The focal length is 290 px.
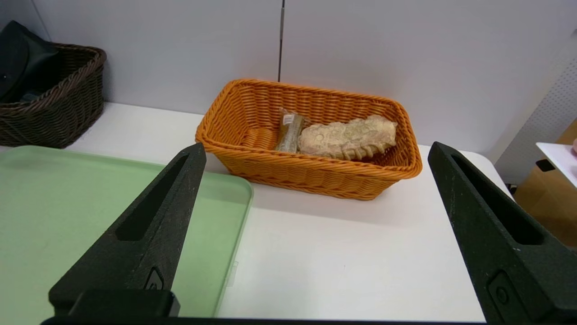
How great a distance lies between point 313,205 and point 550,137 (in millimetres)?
1487

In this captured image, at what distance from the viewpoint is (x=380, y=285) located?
13.35 inches

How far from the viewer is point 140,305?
62 millimetres

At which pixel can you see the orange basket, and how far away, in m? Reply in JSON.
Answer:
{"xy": [310, 175], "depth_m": 0.393}

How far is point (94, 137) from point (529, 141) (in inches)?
66.45

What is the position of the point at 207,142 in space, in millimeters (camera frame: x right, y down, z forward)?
(-104, -29, 366)

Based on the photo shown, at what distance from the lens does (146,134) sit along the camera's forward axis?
20.36 inches

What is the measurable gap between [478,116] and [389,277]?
339 millimetres

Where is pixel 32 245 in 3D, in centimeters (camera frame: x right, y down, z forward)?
(-29.8, 9.2, 33.5)

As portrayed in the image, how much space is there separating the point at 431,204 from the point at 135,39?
0.55m

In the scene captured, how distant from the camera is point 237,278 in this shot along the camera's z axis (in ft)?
1.09

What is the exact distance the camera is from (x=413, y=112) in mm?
513

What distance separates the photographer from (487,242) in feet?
0.28

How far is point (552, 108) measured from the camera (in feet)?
4.05

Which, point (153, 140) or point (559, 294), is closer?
point (559, 294)

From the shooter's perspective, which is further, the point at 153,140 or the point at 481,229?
the point at 153,140

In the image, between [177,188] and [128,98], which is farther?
[128,98]

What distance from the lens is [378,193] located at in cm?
41.4
